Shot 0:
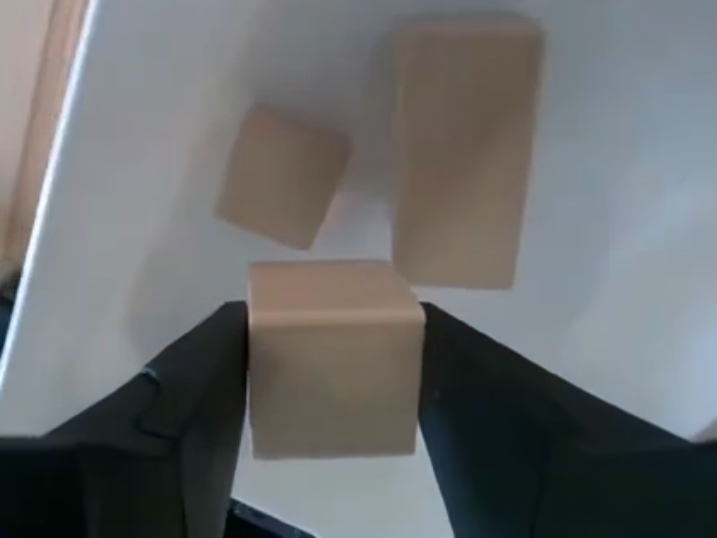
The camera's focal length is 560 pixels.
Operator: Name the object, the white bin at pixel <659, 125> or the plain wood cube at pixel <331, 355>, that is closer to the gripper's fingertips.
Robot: The plain wood cube.
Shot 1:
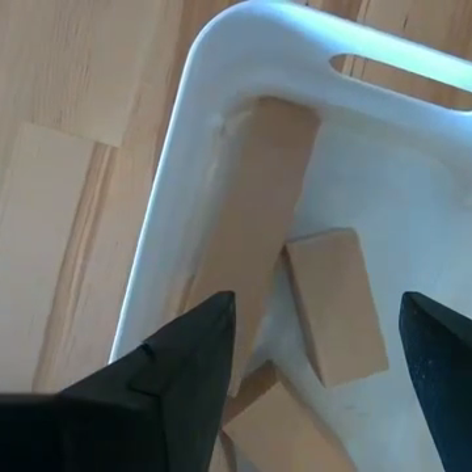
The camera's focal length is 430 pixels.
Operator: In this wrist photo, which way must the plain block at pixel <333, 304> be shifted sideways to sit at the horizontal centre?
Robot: Left.
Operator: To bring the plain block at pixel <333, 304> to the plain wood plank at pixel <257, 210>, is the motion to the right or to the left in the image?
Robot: Left.
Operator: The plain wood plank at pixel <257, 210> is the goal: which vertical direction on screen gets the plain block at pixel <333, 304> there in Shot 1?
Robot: Up.
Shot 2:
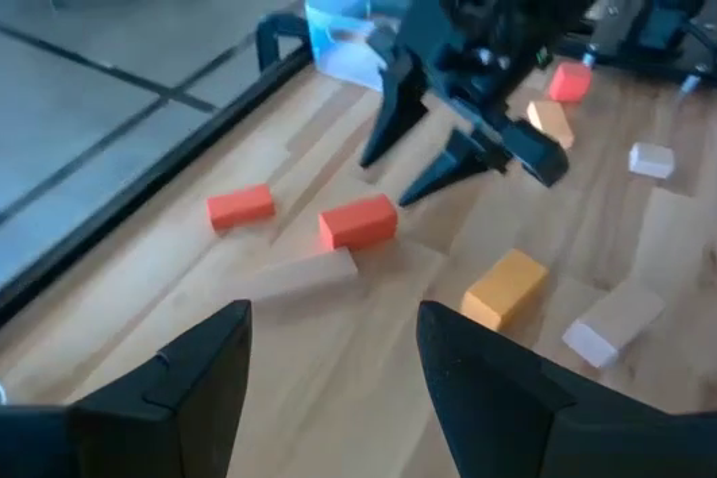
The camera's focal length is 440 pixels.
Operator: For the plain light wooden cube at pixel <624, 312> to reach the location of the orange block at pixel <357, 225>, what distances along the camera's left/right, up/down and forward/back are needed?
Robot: Left: 17.6 cm / up: 6.3 cm / forward: 6.5 cm.
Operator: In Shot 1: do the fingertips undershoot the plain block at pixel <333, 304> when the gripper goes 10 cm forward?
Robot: No.
